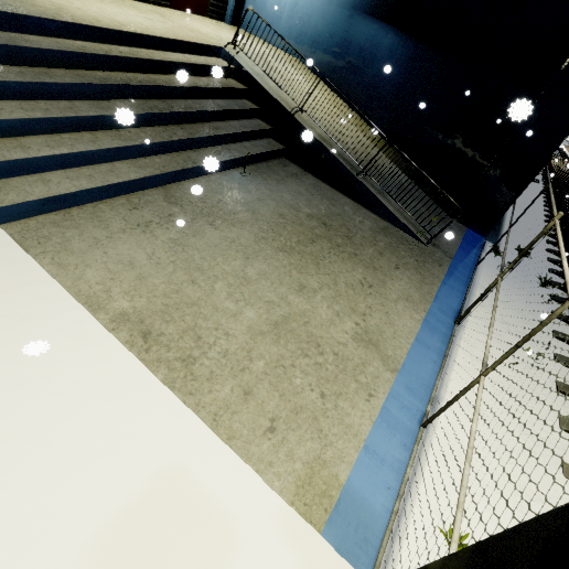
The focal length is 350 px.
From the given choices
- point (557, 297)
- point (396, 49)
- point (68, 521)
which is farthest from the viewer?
point (396, 49)

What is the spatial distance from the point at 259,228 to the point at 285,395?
2914 mm

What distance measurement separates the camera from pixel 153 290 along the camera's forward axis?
408 cm

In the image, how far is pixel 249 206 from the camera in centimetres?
612

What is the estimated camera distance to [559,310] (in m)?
2.70

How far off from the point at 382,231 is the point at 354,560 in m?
5.63

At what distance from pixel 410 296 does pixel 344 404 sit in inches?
105

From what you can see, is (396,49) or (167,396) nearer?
(167,396)

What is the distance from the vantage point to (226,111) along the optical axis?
727cm

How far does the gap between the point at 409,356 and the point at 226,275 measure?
266 cm

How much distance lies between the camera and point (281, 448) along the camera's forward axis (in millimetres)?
3290

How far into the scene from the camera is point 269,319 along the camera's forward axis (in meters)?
4.37

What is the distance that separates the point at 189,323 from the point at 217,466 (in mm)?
1539

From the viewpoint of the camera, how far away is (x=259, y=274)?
194 inches

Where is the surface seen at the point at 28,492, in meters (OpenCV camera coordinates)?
(-1.64, 1.32, 2.39)

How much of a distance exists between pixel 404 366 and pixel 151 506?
3206mm

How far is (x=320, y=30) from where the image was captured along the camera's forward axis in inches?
389

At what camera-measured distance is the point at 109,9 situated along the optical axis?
6877mm

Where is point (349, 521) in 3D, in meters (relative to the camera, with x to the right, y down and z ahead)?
(0.54, 1.95, 3.05)

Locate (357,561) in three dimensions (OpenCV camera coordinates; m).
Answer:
(0.57, 2.13, 2.86)

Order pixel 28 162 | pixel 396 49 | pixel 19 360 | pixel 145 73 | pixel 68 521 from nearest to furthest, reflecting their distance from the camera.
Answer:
1. pixel 68 521
2. pixel 19 360
3. pixel 28 162
4. pixel 145 73
5. pixel 396 49

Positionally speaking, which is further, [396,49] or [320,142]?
[396,49]

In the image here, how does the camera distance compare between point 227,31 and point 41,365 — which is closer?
point 41,365
